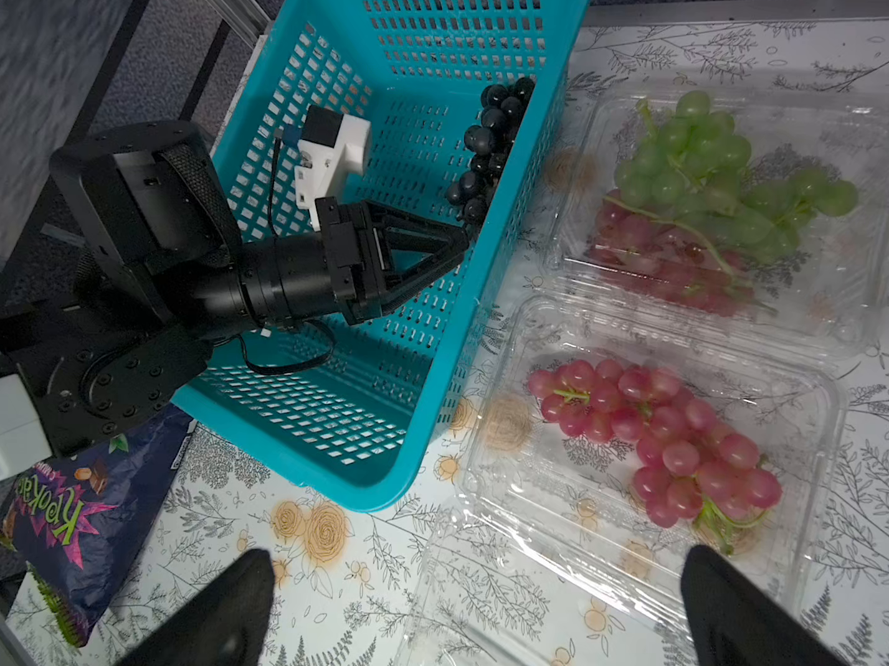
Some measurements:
Based on this wrist cam shot, is the lid near (792,284) left of where the TCP is now?
[A] Yes
[B] No
B
Sideways adjustment for the basket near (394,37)?
[A] right: 7 cm
[B] left: 7 cm
B
How far ahead of your fingertips is the basket, counting only the way the gripper faces?
[A] 75 cm
[B] 145 cm
[C] 39 cm
[D] 278 cm
C
Would the hand remain short of the lid near (792,284) following a 39 cm forward move along its axis?
[A] Yes
[B] No
B
